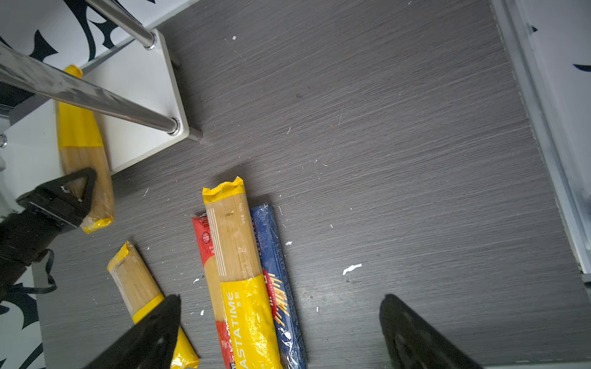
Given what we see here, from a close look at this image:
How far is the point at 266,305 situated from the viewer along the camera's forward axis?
339 mm

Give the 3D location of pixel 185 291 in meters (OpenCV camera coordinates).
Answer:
(-0.215, 0.211, 0.440)

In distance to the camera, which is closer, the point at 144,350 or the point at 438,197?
the point at 144,350

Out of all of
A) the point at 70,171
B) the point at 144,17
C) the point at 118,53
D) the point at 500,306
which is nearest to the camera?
the point at 500,306

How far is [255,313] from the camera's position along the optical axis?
33.1cm

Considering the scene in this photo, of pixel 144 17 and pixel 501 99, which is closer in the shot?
pixel 501 99

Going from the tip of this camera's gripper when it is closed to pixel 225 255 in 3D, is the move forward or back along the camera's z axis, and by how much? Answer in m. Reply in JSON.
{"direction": "forward", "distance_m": 0.255}

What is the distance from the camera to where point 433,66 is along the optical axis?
0.323 meters

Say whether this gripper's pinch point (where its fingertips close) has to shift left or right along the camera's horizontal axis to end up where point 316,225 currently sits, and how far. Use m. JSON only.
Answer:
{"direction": "right", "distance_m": 0.053}

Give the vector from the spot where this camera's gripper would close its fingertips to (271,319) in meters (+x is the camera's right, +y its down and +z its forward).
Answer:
(-0.025, 0.154, 0.243)

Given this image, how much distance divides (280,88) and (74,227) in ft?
1.280

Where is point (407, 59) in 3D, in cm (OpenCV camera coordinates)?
(19.5, -19.0, 33.3)

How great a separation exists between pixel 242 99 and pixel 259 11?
0.531 feet

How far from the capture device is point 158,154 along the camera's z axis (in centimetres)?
46.4

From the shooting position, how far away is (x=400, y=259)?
1.083 feet

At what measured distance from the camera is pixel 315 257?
36.6cm

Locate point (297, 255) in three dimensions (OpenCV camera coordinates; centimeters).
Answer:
(2.0, 11.9, 37.4)

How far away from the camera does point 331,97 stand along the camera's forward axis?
0.364 meters

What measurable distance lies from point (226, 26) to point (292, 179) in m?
0.327

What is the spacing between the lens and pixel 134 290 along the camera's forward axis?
43.5 centimetres

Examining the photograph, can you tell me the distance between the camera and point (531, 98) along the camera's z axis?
28.9cm

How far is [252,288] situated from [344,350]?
18.7 centimetres

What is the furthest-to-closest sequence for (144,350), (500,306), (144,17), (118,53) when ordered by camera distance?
1. (144,17)
2. (118,53)
3. (500,306)
4. (144,350)

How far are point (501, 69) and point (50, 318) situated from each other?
1094 mm

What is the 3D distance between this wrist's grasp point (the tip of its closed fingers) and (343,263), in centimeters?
28.5

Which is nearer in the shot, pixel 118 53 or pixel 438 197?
pixel 438 197

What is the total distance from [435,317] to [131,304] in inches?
22.23
